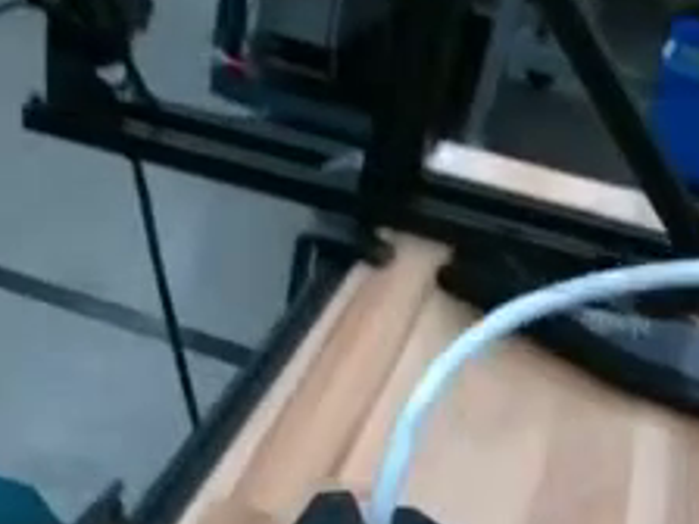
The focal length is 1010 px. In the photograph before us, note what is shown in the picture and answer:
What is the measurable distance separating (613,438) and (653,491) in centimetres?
4.1

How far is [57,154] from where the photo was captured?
249.8 centimetres

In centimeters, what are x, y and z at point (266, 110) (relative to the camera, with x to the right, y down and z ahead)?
(-22.0, -38.4, 266.6)

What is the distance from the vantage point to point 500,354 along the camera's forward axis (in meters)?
0.585

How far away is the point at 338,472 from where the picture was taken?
467mm

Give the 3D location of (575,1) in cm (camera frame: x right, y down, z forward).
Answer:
(12.9, -14.8, 61.4)

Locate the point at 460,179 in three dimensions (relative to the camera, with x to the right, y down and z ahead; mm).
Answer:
(78, -58, 751)

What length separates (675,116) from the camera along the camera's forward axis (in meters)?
2.024

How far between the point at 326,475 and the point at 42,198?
1.954 meters

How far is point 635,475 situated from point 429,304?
171 mm

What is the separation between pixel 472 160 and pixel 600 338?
0.290 metres

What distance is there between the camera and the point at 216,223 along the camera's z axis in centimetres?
229.9

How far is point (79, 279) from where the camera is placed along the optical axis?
201.0cm

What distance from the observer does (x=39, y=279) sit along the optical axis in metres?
1.983

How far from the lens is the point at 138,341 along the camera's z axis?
1849 millimetres

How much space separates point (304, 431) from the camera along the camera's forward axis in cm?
48.9
